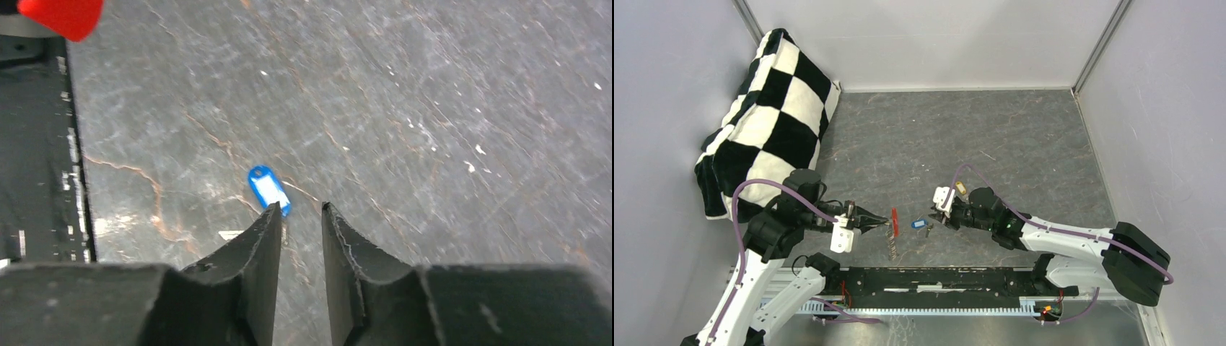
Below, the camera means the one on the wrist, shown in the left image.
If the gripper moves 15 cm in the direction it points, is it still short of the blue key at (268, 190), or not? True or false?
false
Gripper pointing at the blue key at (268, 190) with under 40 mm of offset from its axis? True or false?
false
